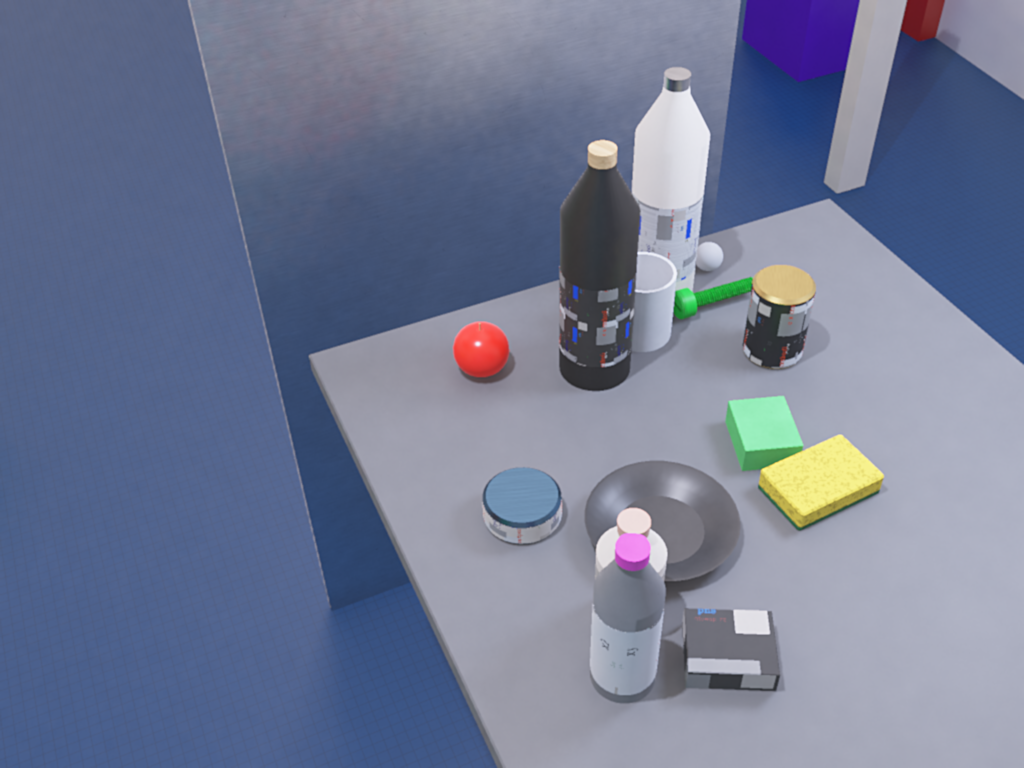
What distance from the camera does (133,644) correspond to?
2203 millimetres

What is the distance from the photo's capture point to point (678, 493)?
122.0 cm

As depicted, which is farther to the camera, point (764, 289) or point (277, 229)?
point (277, 229)

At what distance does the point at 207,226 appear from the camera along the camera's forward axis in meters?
3.226

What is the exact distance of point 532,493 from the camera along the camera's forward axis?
1.188m

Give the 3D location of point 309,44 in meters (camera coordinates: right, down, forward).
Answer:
(-0.266, -0.446, 1.465)

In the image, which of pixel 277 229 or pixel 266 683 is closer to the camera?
pixel 277 229

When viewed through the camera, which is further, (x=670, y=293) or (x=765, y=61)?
(x=765, y=61)

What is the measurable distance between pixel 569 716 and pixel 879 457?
0.482 m

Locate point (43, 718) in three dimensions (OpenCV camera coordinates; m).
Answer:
(-0.877, 0.626, 2.090)

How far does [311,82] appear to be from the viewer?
1.501 metres

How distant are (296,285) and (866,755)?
3.509ft

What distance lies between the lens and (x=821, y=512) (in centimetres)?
118.3

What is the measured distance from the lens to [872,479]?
1199 millimetres

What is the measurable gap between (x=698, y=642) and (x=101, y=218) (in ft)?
8.877

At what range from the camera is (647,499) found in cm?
121.9

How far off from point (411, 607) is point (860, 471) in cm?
124.5
